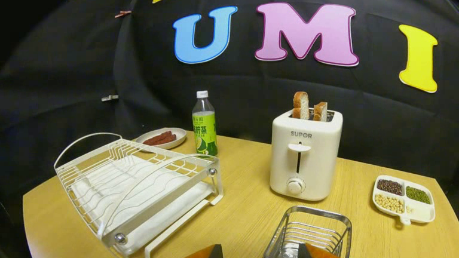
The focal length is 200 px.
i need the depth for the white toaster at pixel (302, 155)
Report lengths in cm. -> about 30.0 cm
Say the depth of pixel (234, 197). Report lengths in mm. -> about 366 mm
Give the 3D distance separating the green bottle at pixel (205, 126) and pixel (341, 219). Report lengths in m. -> about 0.395 m
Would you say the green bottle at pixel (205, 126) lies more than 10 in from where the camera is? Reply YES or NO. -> YES
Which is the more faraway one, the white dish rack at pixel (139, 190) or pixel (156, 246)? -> the white dish rack at pixel (139, 190)
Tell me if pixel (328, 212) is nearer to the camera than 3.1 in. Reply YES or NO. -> NO
